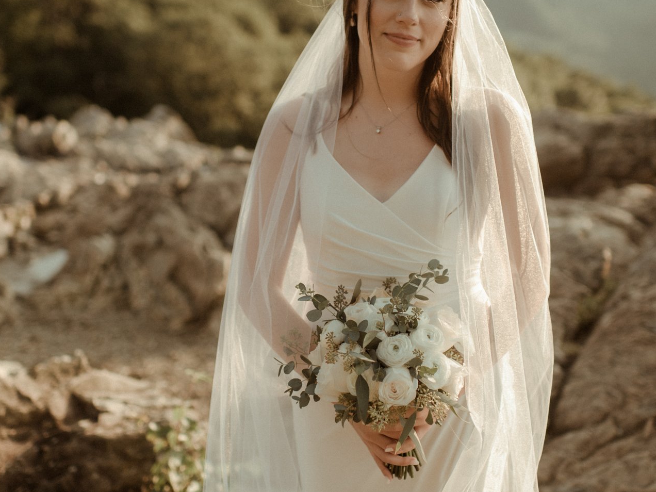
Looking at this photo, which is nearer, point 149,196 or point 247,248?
point 247,248

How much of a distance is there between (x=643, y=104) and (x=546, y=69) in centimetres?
623

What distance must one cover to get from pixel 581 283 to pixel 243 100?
15958 mm

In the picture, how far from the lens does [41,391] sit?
3580 mm

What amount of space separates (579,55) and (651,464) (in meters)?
57.1

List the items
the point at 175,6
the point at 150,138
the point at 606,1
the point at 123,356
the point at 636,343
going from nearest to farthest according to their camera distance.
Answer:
1. the point at 636,343
2. the point at 123,356
3. the point at 150,138
4. the point at 175,6
5. the point at 606,1

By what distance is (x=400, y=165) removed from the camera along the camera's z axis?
236 centimetres

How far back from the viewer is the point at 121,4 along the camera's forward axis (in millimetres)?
21102

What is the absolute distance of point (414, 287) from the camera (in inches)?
72.2

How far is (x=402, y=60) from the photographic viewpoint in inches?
89.1

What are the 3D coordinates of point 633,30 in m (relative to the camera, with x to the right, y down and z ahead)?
(30.08, -21.28, 54.58)

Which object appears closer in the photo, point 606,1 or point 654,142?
point 654,142

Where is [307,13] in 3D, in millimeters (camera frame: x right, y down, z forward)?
(-966, -10873, 26936)

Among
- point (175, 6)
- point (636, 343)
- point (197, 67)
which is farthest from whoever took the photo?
point (175, 6)

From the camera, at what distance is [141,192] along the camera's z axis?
6863 mm

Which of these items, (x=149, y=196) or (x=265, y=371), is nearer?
(x=265, y=371)

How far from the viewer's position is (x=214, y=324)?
6.23 metres

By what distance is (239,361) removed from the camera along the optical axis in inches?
100

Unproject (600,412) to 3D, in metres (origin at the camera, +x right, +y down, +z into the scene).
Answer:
(1.61, 0.98, 3.42)

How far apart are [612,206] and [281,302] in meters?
5.06

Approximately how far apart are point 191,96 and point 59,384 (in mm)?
16836

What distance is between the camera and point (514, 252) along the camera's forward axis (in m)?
2.36

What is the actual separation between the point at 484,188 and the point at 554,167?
18.1 feet
